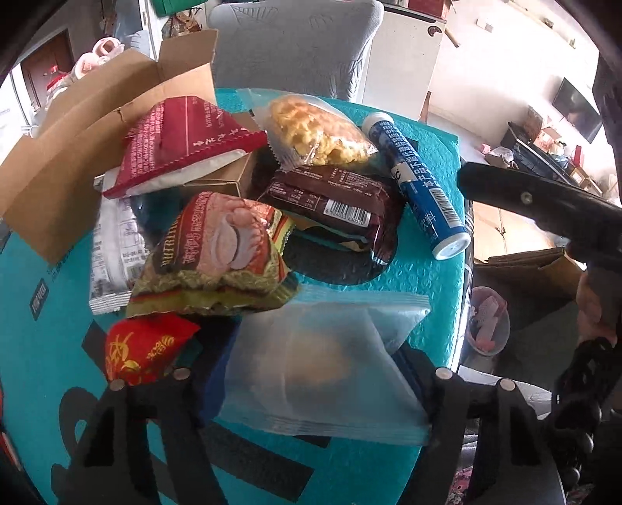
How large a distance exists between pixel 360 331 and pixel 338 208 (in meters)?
0.076

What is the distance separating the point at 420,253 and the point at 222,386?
140mm

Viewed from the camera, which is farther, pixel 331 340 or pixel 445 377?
pixel 331 340

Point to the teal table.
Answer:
(46, 349)

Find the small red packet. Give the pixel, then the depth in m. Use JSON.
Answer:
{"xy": [147, 345], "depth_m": 0.087}

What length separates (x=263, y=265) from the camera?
0.296 feet

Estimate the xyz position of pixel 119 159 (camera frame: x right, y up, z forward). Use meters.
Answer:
(-0.161, 0.087, 0.138)

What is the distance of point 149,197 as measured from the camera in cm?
13.2

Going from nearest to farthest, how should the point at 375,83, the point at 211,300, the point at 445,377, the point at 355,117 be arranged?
the point at 445,377
the point at 211,300
the point at 355,117
the point at 375,83

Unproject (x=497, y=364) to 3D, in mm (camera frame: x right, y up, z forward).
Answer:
(662, -359, 594)

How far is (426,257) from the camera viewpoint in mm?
147

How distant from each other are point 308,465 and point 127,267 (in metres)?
0.149

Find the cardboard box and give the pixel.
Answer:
(89, 155)

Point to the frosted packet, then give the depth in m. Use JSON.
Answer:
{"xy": [323, 365], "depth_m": 0.086}

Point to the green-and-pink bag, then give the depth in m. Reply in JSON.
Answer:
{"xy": [218, 252], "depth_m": 0.092}

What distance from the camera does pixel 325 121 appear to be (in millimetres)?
151

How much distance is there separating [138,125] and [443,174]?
25.8 cm

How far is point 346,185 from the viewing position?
14.7cm

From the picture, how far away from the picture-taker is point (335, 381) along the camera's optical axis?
0.270 ft

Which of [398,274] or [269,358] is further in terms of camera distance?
[398,274]

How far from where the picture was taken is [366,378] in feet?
0.262

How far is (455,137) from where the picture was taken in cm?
22.9
